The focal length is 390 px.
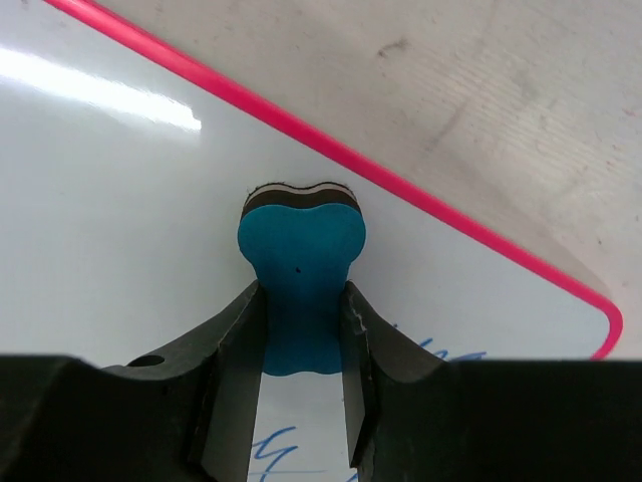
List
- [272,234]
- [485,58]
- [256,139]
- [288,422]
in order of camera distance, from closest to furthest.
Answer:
1. [272,234]
2. [485,58]
3. [256,139]
4. [288,422]

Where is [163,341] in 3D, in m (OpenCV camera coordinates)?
(-0.112, 0.067, 0.277)

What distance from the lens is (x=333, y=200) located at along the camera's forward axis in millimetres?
120

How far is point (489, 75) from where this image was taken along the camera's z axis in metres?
0.177

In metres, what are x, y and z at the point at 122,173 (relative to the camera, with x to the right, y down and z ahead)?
(-0.125, -0.046, 0.246)

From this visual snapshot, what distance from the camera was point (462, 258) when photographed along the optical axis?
0.666 ft

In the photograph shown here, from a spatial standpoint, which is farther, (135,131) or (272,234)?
(135,131)

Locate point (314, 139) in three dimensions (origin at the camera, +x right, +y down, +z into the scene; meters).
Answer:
(-0.004, -0.057, 0.207)

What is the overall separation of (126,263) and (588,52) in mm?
281

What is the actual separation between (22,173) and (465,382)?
0.328 meters

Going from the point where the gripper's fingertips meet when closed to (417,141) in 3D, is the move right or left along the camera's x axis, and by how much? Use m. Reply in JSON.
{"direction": "right", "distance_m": 0.054}

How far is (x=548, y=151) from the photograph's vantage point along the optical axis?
17.9cm

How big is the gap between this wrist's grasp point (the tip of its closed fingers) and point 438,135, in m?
0.103

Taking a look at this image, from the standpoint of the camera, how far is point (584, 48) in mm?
164

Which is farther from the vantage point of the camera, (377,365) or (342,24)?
(342,24)

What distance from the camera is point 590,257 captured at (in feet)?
0.611

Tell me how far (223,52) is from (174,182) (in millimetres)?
80

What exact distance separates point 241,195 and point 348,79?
8.7cm

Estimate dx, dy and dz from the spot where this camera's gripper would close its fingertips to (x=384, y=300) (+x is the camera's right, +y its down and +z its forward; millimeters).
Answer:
(42, 14, 72)

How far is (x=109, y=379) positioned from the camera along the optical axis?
4.1 centimetres

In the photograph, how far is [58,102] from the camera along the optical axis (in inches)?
9.62

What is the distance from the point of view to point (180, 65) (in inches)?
8.47

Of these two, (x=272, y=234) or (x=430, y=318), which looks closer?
(x=272, y=234)

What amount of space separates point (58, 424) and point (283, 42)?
202 mm

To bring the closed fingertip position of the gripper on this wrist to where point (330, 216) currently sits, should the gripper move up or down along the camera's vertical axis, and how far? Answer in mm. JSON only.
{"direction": "up", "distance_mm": 26}

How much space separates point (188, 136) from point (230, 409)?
7.36 inches

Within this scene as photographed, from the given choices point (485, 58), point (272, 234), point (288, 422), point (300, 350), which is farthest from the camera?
point (288, 422)
